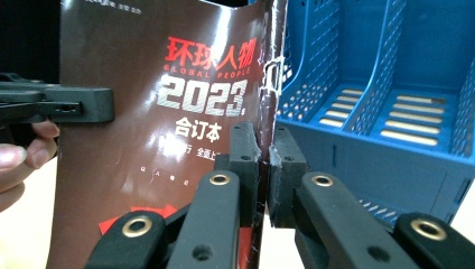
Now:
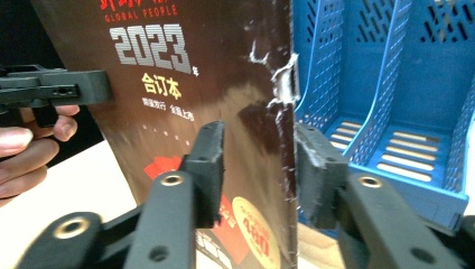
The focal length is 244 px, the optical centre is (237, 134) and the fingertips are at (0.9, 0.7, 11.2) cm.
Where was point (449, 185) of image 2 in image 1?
[457, 148]
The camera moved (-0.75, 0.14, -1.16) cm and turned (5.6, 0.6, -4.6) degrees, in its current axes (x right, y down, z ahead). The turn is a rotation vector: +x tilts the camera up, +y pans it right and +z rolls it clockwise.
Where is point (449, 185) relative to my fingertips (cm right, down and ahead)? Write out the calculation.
Match in image 1: (457, 148)
Lens distortion: small
With the camera's turn undone = (457, 148) rotated by (-5.6, -0.6, 4.6) degrees = (453, 190)
Disparity in y = 190 - 185 = 5 px, too small to triangulate
Depth by eye ≈ 22.6 cm
Right of the camera ≈ 19.9 cm
Down from the camera ≈ 4.8 cm
From the fingertips = (right, down, depth) - fingertips = (19.9, 4.8, 22.6) - (0.9, 0.7, 11.2) = (19.0, 4.1, 11.4) cm
Between the fingers? no
